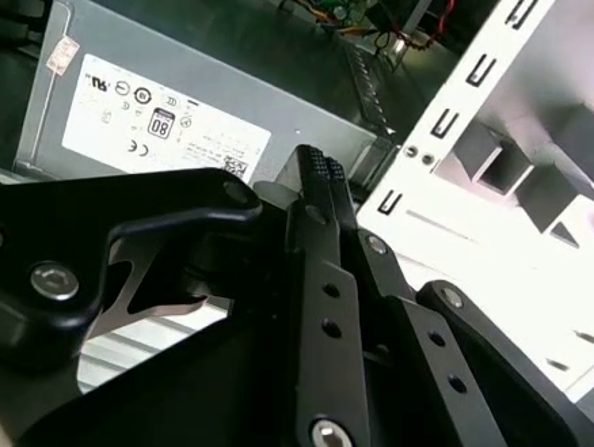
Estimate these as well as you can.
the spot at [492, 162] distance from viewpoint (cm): 38
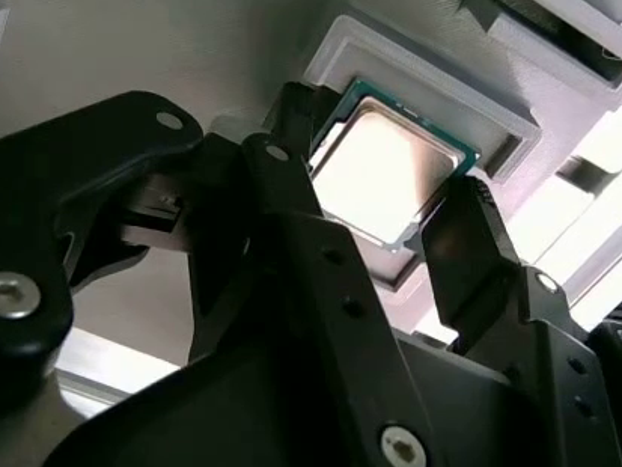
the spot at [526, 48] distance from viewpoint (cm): 12
